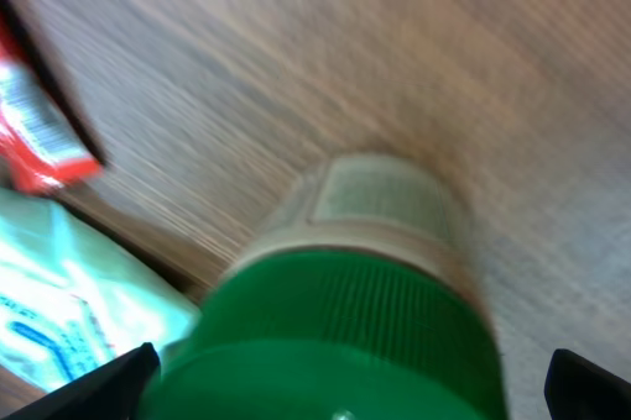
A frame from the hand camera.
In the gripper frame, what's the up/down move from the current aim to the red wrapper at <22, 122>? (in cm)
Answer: The red wrapper at <22, 122> is 4.6 cm up.
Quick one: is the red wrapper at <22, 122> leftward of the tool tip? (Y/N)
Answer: Y
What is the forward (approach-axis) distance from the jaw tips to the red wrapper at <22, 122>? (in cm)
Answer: 6.0 cm from the fingertips.
